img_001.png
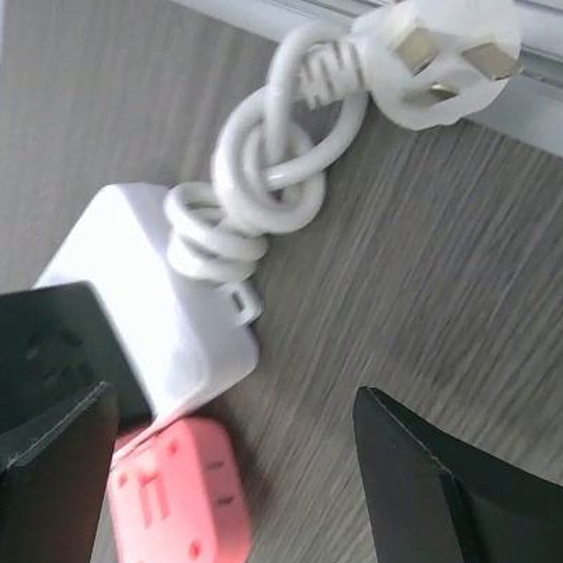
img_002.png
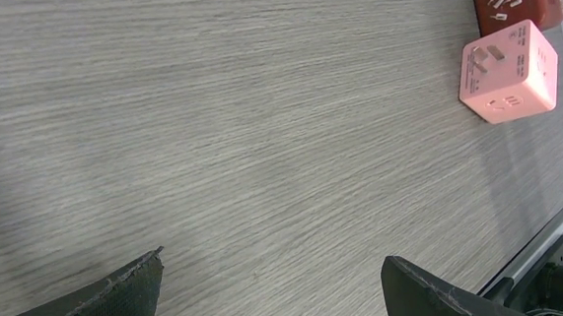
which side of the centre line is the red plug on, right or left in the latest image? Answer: right
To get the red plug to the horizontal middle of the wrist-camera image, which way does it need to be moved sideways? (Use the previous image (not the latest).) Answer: right
